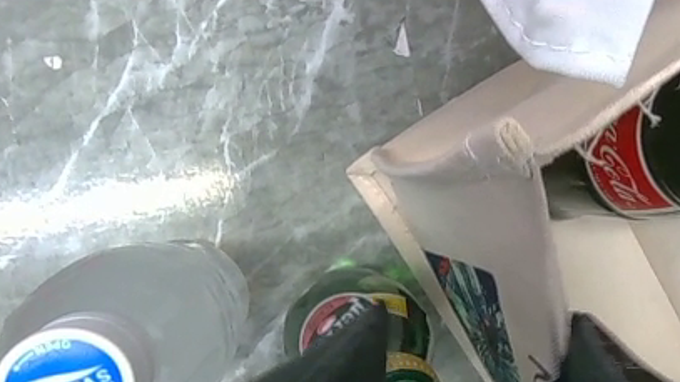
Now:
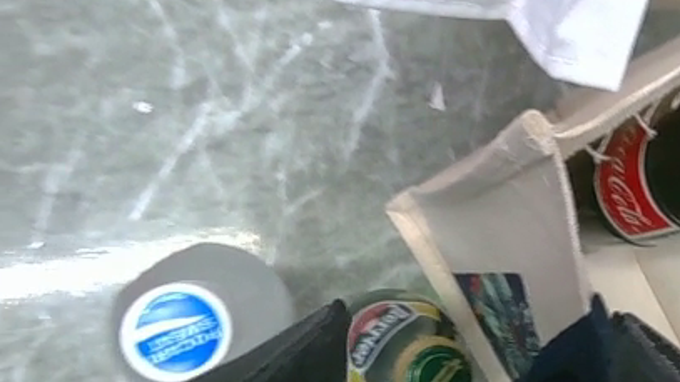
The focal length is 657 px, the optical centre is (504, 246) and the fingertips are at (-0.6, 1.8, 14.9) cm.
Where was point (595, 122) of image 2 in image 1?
[585, 128]
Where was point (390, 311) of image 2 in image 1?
[351, 306]
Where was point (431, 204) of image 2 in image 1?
[398, 178]
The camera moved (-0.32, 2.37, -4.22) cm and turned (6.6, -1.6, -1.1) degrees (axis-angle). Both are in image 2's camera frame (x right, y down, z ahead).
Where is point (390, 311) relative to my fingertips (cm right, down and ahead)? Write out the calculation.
In image 1: (351, 306)
Lens distortion: small
With the camera's turn undone = (351, 306) rotated by (-6.6, 1.6, 1.1) degrees = (366, 380)
Shift in y = 380 − 311 = 69 px
Pixels from centre = 380 − 246 = 134 px
Depth = (focal length × move down − pixels from centre × move ahead) / shift = (657 × 2.37 − 134 × (-4.22)) / 69 = (1557.09 − (-565.48)) / 69 = 2122.57 / 69 = 30.8 cm
Right of the camera = (x − centre x) × depth / focal length = (390 − 504) × 30.8 / 657 = -5.3 cm
Down from the camera = (y − centre y) × depth / focal length = (311 − 246) × 30.8 / 657 = 3.0 cm
Offset = (right, down, depth) − fingertips = (-5.3, 3.0, 30.8) − (-0.6, 1.8, 14.9) = (-4.7, 1.2, 15.9) cm
Between the fingers? no
